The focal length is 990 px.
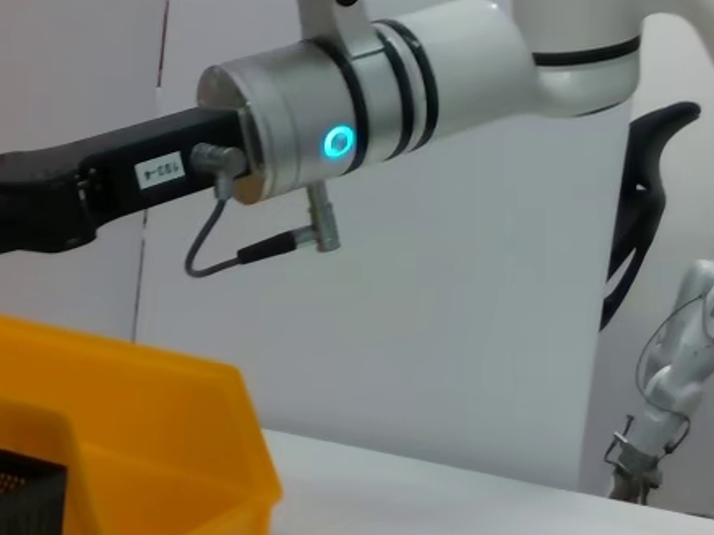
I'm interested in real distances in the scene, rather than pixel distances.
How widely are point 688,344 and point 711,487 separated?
69.3 cm

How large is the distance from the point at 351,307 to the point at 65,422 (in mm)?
476

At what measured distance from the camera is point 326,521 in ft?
2.140

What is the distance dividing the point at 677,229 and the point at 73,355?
2097 millimetres

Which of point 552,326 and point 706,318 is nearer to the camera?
point 552,326

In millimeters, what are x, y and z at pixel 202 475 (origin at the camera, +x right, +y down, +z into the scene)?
(-82, 110, 519)

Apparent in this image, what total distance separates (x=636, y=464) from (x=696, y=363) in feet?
0.817

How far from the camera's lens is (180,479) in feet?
1.712

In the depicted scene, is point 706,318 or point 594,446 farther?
point 594,446

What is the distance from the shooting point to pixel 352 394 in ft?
2.813

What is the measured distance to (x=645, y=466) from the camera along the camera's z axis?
77.65 inches

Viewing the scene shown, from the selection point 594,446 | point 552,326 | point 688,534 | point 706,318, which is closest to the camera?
point 688,534

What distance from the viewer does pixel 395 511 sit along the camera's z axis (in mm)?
685

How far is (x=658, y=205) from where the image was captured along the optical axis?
208.8cm

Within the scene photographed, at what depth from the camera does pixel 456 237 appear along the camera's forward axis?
82.8cm

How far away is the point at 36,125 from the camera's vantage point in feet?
2.553

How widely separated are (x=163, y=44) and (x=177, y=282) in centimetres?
21.2

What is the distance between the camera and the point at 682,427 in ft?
6.330

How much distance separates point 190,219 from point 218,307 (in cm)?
8.2

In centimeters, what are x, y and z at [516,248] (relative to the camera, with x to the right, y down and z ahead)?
(13.1, -1.5, 82.0)

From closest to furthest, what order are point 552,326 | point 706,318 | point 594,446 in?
1. point 552,326
2. point 706,318
3. point 594,446

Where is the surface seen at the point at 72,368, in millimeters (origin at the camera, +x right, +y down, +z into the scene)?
(-160, 57, 550)
